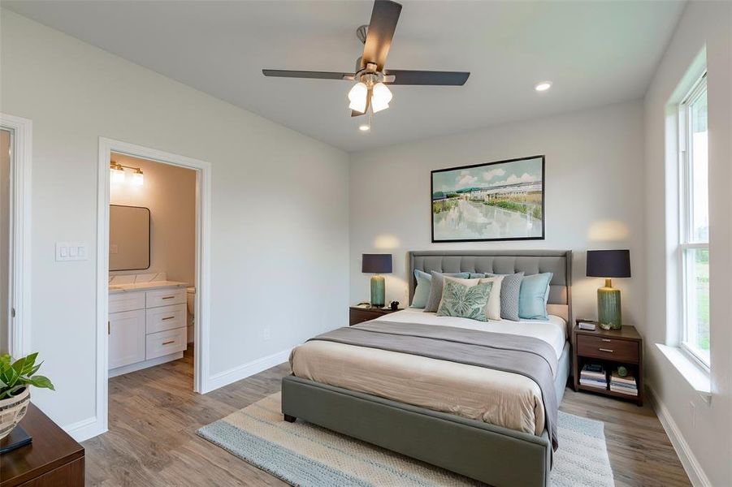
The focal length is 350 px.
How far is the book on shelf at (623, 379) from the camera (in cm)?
301.0
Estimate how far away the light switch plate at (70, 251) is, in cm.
240.4
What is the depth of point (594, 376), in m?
3.141
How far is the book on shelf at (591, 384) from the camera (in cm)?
310.7
